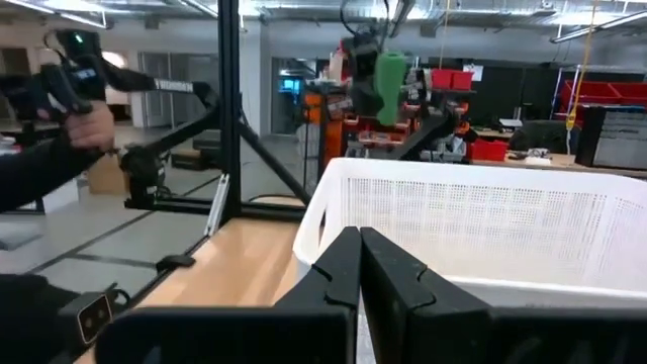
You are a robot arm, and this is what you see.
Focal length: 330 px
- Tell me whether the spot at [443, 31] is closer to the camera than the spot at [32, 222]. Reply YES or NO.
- NO
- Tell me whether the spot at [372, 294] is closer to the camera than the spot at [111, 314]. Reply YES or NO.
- YES
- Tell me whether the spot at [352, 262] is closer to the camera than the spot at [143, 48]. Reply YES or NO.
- YES
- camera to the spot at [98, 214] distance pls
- Approximately 268 centimetres
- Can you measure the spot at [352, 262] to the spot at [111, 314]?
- Approximately 45 centimetres
